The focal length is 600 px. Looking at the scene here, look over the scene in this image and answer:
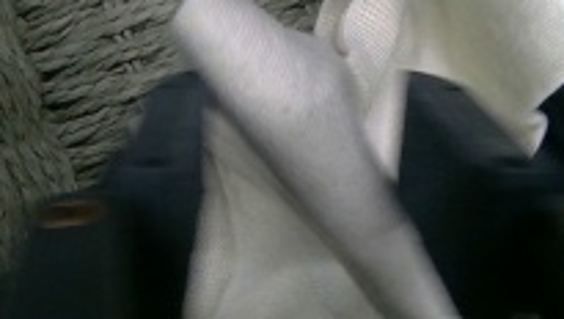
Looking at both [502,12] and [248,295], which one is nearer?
[502,12]

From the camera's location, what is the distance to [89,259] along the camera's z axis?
65 mm

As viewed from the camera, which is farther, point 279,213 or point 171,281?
point 279,213

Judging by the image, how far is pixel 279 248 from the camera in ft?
0.548

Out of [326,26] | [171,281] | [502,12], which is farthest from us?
[326,26]

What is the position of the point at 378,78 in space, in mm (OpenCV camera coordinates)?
(25, -21, 155)

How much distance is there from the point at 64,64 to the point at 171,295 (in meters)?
0.106

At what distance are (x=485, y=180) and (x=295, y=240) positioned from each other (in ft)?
0.296

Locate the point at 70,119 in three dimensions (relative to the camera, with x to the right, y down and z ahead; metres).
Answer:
(-0.060, -0.011, 0.167)

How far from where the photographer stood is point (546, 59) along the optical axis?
0.398 ft

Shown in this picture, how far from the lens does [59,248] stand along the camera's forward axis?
0.219ft

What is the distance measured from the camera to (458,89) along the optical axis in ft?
0.353

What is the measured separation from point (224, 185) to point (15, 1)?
7.8 cm

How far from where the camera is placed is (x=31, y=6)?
16.4 centimetres

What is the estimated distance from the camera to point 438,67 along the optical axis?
0.519 ft

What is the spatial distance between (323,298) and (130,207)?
101mm

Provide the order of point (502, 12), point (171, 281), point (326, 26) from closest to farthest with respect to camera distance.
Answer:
point (171, 281) < point (502, 12) < point (326, 26)

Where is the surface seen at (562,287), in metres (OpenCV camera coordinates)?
(0.032, 0.015, 0.070)

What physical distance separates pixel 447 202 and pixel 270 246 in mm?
81

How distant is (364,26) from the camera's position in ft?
0.503

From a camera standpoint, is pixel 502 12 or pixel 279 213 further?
pixel 279 213

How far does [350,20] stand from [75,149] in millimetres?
85

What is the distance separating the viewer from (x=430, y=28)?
0.515ft
